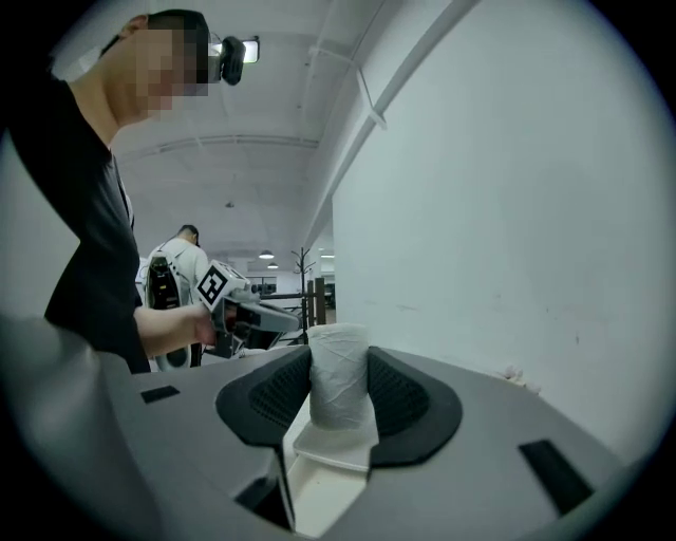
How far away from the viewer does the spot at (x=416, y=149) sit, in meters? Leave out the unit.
0.53
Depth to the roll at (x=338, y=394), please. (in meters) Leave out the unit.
0.10
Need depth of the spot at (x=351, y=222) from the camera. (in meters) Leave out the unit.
1.22
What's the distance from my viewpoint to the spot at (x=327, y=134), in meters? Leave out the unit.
1.76
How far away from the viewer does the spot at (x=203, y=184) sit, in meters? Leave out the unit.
2.72
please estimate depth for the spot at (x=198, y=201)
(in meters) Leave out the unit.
3.17
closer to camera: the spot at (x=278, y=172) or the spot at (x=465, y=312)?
spot at (x=465, y=312)
